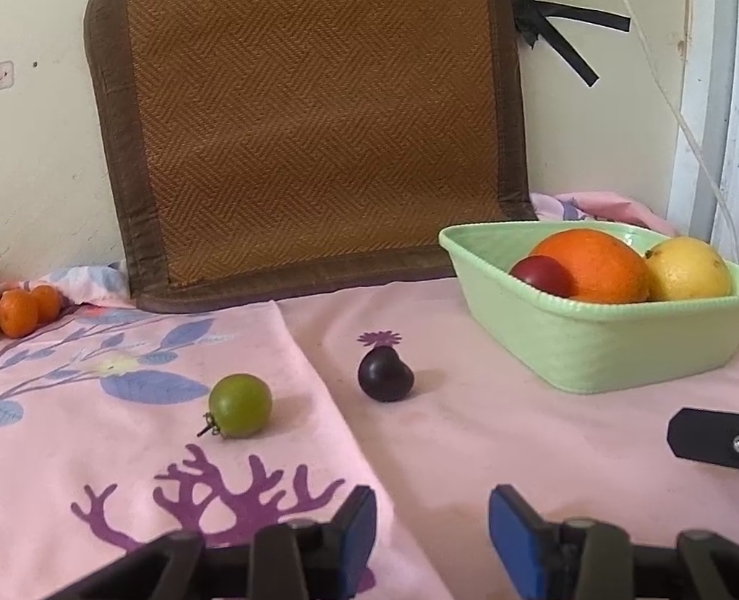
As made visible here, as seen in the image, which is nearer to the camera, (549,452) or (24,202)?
(549,452)

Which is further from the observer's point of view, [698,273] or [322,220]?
[322,220]

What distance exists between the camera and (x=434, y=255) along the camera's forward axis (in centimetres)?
46.4

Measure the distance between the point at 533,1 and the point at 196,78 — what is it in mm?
337

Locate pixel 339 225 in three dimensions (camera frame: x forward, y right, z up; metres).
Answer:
(0.491, -0.028, 0.068)

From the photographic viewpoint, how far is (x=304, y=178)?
1.547 ft

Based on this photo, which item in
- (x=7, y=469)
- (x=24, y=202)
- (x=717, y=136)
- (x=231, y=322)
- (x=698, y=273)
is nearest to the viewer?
(x=7, y=469)

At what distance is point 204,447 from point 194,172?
0.293 metres

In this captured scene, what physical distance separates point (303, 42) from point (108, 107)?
17.5 centimetres

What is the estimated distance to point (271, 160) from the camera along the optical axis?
1.494 ft

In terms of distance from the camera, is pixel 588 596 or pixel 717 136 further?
pixel 717 136

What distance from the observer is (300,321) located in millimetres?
336

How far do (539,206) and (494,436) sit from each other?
380mm

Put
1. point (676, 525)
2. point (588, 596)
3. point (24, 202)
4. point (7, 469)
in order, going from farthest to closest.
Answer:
1. point (24, 202)
2. point (7, 469)
3. point (676, 525)
4. point (588, 596)

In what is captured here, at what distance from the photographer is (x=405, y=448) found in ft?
0.706

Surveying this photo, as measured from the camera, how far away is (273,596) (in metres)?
0.071

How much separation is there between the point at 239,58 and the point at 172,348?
0.838 feet

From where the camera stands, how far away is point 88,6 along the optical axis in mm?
364

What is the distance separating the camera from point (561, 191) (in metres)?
0.576

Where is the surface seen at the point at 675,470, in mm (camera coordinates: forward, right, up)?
(189, 126, -68)

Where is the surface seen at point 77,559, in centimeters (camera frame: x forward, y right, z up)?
(15.6, -10.8, -8.7)

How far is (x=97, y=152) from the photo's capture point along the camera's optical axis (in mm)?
422

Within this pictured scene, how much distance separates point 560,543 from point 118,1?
0.483 metres
